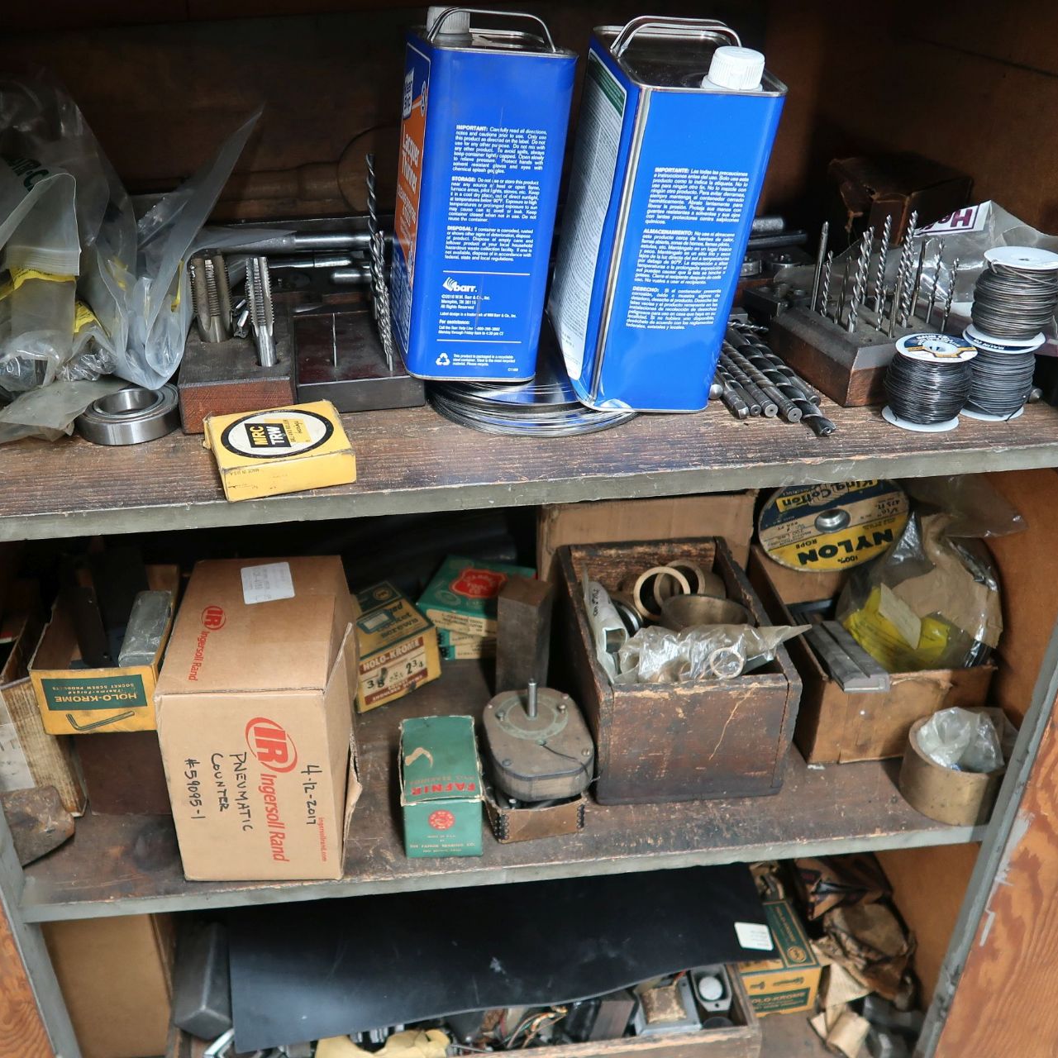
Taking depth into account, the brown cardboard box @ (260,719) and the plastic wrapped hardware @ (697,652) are 35.4 centimeters apart.
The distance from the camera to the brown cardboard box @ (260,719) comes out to 86.5 centimeters.
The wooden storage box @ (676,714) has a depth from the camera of 95.4 centimeters.
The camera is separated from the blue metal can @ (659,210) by 78.3 centimeters.
